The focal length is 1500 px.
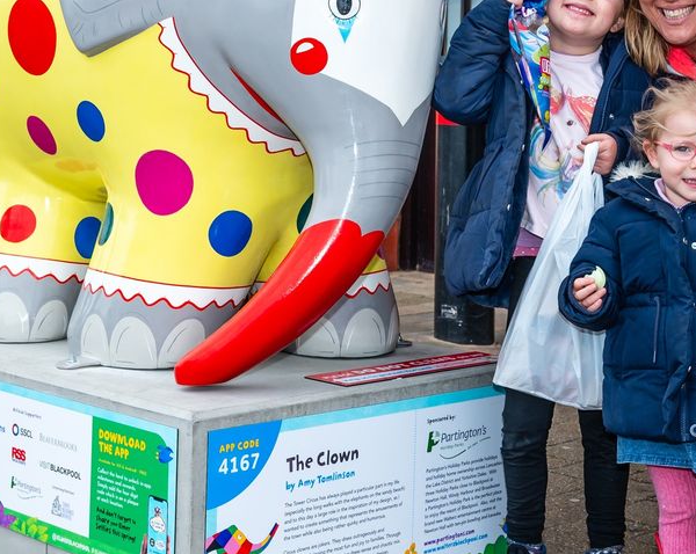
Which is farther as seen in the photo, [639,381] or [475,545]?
[475,545]

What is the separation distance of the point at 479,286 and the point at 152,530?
0.86 m

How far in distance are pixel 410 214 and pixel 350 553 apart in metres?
5.78

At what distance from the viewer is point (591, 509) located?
11.1 feet

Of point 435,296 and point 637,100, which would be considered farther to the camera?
point 435,296

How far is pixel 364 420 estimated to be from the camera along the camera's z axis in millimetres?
3279

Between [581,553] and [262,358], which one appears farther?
[581,553]

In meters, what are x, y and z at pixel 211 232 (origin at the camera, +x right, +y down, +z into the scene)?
(-0.30, -0.10, 3.35)

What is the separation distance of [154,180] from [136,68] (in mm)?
248

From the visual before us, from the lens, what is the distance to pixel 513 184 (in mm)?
3275

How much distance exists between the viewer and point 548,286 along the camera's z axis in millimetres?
3189

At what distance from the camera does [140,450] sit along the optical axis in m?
3.10

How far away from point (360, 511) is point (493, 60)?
1029mm

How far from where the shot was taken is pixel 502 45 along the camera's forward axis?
10.8ft

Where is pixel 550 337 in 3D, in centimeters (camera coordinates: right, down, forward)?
(43, 13, 320)

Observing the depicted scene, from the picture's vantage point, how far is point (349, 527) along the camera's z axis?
10.7ft

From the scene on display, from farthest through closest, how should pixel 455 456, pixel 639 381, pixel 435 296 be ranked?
pixel 435 296, pixel 455 456, pixel 639 381

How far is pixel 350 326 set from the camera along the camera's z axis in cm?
362

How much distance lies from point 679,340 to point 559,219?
0.43m

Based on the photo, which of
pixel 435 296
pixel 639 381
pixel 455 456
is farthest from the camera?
pixel 435 296

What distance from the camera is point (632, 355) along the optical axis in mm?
2927

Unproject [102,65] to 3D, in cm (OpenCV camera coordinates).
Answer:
(-54, -47, 333)

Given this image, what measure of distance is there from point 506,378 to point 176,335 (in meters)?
0.73
